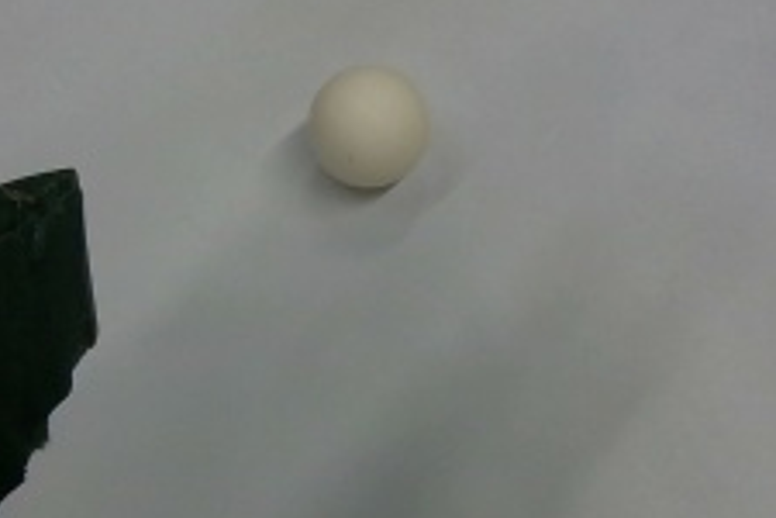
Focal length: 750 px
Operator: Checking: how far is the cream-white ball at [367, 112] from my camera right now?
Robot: 233 mm.
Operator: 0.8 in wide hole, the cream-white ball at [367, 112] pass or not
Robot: No.
